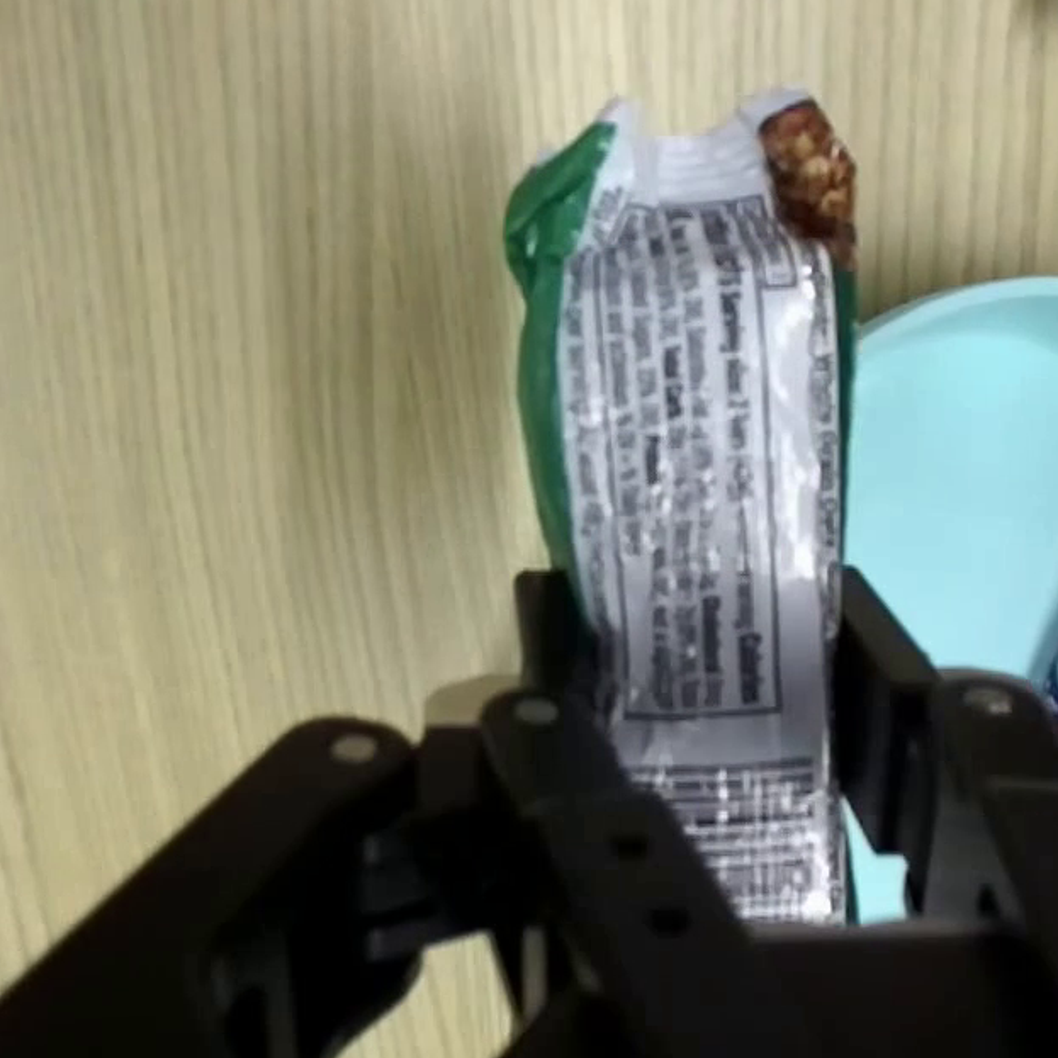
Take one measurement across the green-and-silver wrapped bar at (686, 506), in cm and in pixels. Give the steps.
Actual size ~ 3.5 cm
Edge pixels: (539, 506), (844, 506)
Size in the image = 844 - 539 = 305 px
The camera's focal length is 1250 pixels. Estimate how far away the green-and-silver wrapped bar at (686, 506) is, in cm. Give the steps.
Distance from the camera = focal length * actual size / size in the image = 1250 * 3.5 / 305 = 14.3 cm
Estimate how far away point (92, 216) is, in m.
0.230
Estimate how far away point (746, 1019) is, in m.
0.077
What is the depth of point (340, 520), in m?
0.255
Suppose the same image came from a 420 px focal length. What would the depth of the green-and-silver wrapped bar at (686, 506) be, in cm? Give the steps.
Distance from the camera = focal length * actual size / size in the image = 420 * 3.5 / 305 = 4.8 cm
